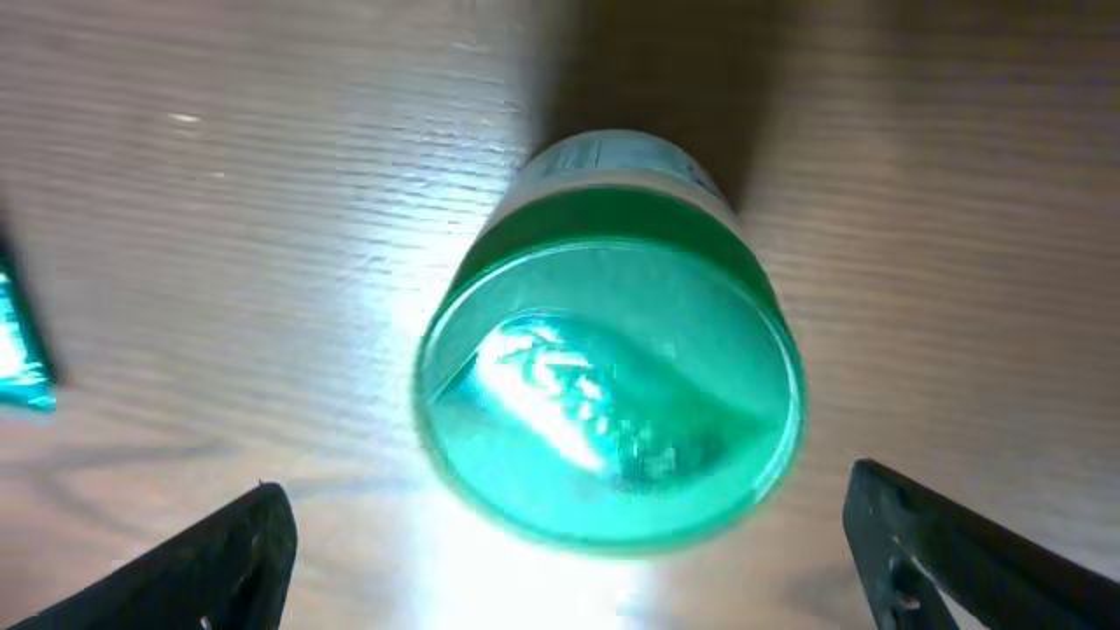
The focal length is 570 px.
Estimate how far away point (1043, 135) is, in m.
0.141
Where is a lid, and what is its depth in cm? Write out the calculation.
Location: (613, 405)
Edges: (417, 392), (800, 392)
Size in the image = 800 - 417 = 383 px
Actual size: about 6.5 cm
Distance = focal length * actual size / size in the image = 570 * 6.5 / 383 = 9.7 cm
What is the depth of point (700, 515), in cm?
10.0
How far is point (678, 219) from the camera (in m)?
0.096
